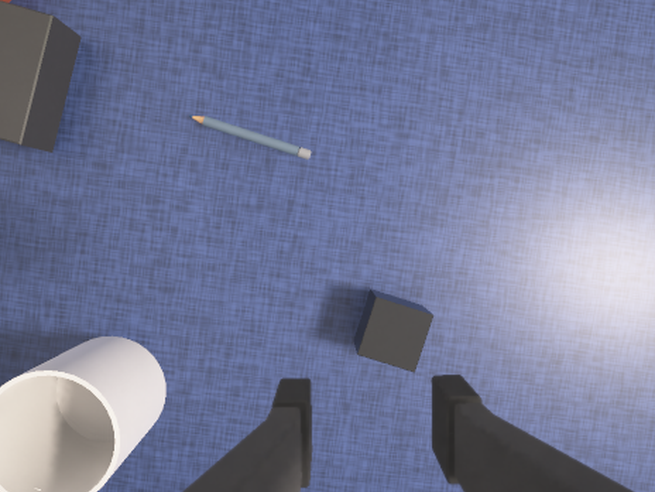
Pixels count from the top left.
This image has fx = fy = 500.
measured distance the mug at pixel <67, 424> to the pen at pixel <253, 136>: 25.5 cm
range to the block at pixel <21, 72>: 33.1 cm
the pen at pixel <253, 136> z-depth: 36.7 cm
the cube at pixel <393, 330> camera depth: 34.0 cm
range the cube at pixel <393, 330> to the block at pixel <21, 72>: 29.8 cm
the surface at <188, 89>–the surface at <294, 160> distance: 9.4 cm
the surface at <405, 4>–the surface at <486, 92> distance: 8.9 cm
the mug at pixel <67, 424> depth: 37.8 cm
